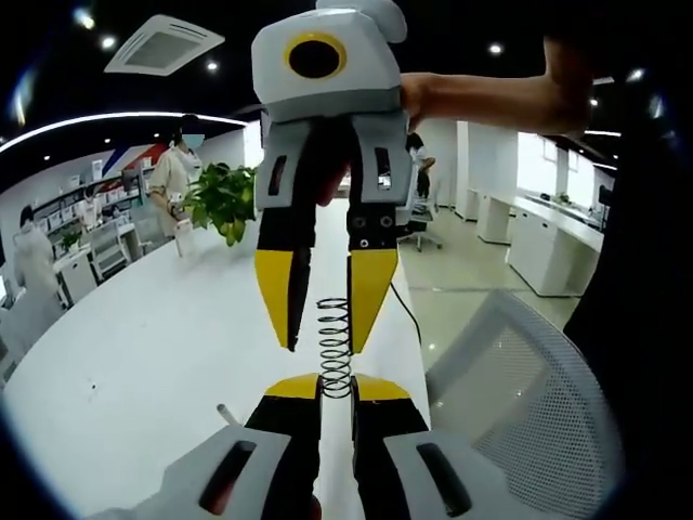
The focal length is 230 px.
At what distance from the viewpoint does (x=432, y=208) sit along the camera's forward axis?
2.60 metres

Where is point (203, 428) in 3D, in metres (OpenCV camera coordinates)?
(-0.185, 0.211, 0.210)

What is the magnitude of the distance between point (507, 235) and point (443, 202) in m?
2.25

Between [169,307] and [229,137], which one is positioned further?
[229,137]

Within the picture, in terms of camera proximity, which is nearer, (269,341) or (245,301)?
(269,341)

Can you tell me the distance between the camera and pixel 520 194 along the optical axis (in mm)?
3699

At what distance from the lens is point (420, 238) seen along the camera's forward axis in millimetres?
3088

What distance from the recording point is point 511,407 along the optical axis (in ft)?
0.54

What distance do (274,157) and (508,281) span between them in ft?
8.81

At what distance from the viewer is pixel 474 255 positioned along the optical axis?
2.67 m

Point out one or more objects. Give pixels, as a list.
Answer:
- mesh chair (520, 412)
- spring (336, 341)

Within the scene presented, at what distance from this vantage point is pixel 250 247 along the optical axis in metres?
0.77

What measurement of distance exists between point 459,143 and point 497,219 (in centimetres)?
217.6

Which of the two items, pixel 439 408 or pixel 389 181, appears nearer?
pixel 389 181

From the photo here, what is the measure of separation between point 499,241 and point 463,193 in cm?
156.3

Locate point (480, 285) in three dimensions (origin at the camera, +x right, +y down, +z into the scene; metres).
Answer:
(1.402, 0.150, 2.002)

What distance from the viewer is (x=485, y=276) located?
84.57 inches

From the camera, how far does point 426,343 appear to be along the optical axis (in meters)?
1.40
